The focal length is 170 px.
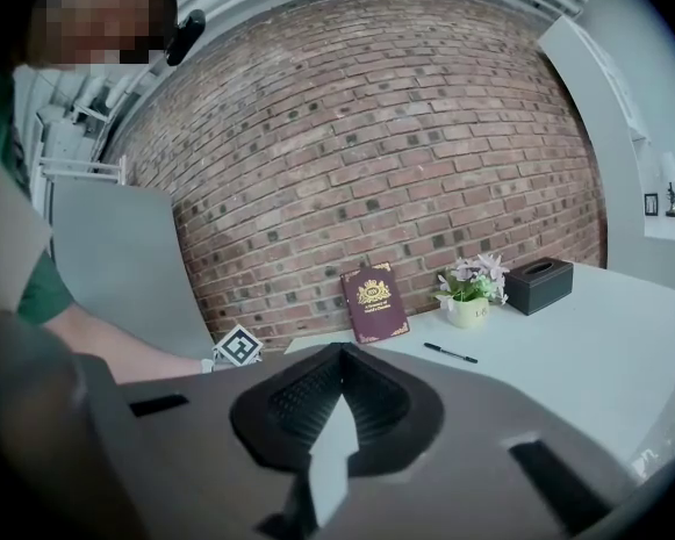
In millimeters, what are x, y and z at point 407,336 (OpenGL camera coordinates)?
(203, -197, -484)

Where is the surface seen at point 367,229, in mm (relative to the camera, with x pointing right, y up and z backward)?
(98, 132, -554)

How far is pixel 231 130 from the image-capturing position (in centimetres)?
53.4

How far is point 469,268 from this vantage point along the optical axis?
39.0 cm

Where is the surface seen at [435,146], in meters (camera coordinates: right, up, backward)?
(0.327, 0.408, -0.460)

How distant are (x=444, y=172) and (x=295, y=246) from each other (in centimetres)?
56.9

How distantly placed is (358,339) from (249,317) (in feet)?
1.564

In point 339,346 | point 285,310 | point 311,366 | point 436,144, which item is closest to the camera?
point 311,366

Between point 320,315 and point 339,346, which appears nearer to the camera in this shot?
point 339,346

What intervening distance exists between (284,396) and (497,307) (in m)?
0.632

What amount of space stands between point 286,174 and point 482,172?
69.6 cm

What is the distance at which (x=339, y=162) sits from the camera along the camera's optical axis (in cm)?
51.8

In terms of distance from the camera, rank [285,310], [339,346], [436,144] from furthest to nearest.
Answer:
1. [285,310]
2. [436,144]
3. [339,346]

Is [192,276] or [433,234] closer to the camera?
[433,234]

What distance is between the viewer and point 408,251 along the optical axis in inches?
21.67

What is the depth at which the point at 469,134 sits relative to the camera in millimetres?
424

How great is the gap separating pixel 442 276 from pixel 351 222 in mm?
359

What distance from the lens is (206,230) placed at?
0.643m

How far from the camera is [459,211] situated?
49.6 cm

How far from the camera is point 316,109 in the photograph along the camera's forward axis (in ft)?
1.580

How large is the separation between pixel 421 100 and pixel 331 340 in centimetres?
91.7

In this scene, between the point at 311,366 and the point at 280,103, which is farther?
the point at 280,103

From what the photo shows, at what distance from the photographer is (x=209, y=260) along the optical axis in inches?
26.36
